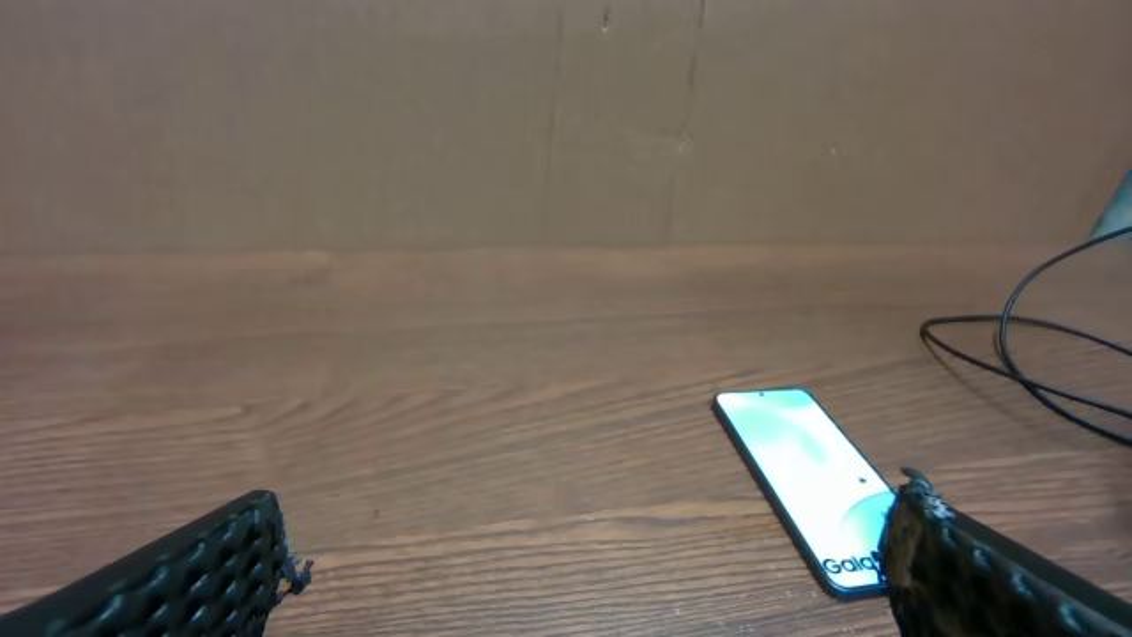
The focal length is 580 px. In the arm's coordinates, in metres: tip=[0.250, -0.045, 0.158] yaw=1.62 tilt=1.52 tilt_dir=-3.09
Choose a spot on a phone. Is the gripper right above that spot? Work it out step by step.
Phone: at (832, 496)
Going straight down, the gripper lands: below the picture
Error right in the picture: about 0.169 m
Error up in the picture: about 0.173 m
Picture right, in the arm's axes = (cos(yaw), sin(yaw)) = (cos(1.62), sin(1.62)) = (-0.049, 0.999)
Picture up, in the arm's axes = (-sin(yaw), cos(yaw)) = (-0.999, -0.049)
Move = error right * picture right + error up * picture up = 0.169 * (-0.049, 0.999) + 0.173 * (-0.999, -0.049) = (-0.181, 0.160) m
New position = tip + move = (0.250, -0.045) + (-0.181, 0.160) = (0.069, 0.115) m
Distance to move = sqrt((-0.181)^2 + 0.160^2) = 0.242 m
Lined up (within 0.02 m)? 0.242 >= 0.02, so no
